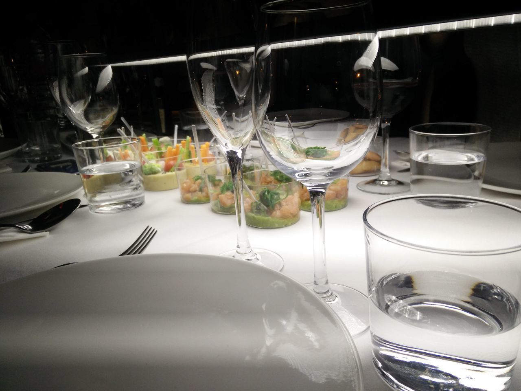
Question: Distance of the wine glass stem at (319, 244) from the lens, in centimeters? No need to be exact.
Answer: 40 centimeters

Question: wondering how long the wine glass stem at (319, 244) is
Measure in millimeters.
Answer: 88 millimeters

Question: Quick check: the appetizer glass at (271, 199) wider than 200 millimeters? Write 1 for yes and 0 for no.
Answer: 0

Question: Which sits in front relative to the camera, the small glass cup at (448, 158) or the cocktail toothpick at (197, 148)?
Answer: The small glass cup

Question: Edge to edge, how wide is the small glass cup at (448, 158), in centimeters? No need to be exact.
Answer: 8 centimeters

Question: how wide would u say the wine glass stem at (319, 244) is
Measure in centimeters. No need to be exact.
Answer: 1 centimeter

